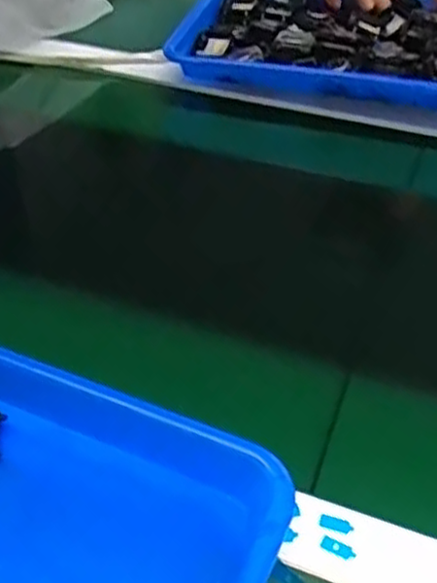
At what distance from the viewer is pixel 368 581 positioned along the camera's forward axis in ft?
1.085

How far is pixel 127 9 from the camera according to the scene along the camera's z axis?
849 millimetres

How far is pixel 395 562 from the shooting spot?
339 millimetres

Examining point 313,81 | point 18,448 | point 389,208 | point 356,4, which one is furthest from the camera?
point 389,208

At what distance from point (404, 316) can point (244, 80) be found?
43.8 centimetres

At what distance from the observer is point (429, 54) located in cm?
63.6

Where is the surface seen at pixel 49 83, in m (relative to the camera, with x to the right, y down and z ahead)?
(-0.196, -0.239, 0.811)

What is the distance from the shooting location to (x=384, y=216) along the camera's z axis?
93.7 centimetres

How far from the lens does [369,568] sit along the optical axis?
0.335m

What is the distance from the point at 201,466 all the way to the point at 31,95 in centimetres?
58.3

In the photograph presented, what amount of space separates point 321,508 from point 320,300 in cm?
62.4

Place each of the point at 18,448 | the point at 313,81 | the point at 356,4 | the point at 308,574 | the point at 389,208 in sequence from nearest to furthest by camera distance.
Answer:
the point at 308,574 < the point at 18,448 < the point at 313,81 < the point at 356,4 < the point at 389,208

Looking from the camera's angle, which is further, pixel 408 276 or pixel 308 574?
pixel 408 276

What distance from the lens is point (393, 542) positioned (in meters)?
0.346

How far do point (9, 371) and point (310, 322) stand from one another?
0.632m

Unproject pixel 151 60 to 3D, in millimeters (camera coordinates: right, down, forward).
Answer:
(-66, -222, 691)

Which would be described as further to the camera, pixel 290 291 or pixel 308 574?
pixel 290 291

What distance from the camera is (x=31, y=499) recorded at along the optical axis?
0.360m

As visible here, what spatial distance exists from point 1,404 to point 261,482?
0.503 feet

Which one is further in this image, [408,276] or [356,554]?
[408,276]

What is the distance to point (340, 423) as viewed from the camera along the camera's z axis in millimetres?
405

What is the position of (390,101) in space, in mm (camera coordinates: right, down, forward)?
(147, -163, 634)

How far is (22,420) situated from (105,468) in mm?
55
